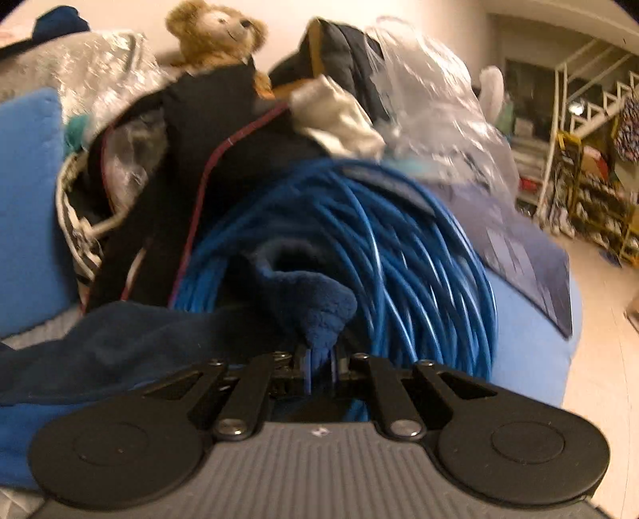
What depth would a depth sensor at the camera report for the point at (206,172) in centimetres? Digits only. 23.1
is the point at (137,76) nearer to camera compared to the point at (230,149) No
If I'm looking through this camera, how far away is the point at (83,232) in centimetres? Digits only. 24.2
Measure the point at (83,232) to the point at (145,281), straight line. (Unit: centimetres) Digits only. 12.1
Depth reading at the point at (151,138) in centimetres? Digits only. 25.4
